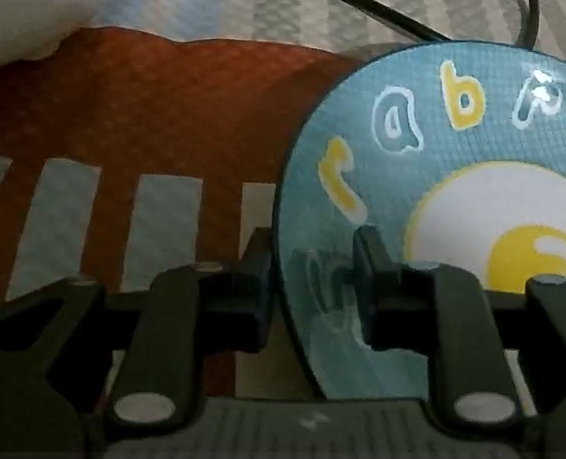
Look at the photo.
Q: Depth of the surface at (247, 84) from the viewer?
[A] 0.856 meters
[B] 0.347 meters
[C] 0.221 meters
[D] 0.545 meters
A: C
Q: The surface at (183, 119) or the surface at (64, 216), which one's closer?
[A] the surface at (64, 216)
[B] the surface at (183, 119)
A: A
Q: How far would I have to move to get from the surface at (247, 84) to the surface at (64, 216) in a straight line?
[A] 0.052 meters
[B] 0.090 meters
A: B
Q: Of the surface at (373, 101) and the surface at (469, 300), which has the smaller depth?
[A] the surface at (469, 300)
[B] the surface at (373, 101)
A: A
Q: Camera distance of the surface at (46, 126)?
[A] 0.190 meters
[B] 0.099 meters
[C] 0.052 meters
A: A
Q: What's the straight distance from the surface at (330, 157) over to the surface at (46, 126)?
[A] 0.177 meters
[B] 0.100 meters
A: B
